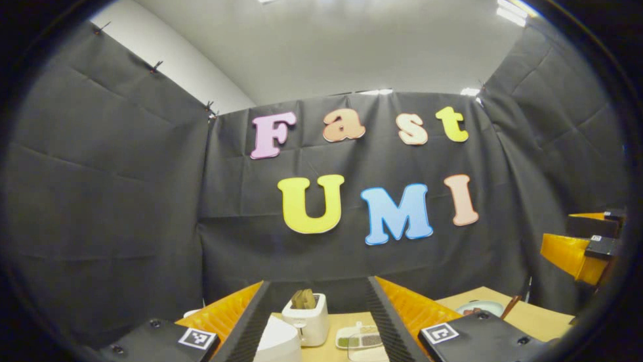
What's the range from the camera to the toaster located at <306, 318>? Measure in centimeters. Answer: 47.9 centimeters
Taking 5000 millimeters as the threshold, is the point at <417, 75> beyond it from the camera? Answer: nope
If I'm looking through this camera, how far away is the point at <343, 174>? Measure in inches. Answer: 37.4 inches
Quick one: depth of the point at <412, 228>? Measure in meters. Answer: 0.815 meters
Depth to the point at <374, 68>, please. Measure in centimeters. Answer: 217.3 centimeters
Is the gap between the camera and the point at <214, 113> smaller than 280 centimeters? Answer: yep
